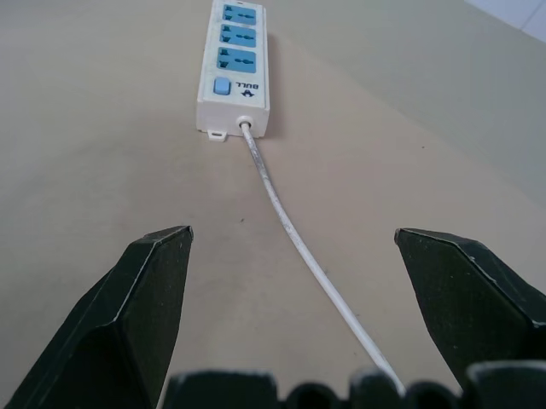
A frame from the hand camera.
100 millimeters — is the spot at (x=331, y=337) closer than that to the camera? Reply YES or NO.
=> NO
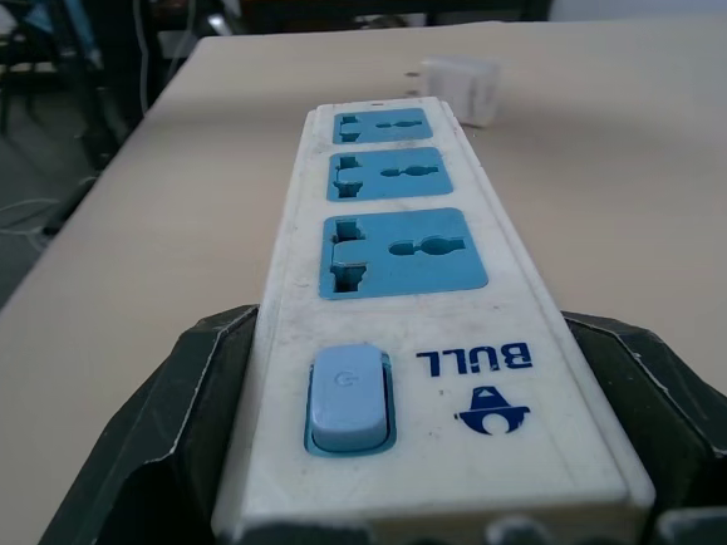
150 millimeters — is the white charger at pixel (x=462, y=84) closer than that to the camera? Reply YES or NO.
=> NO
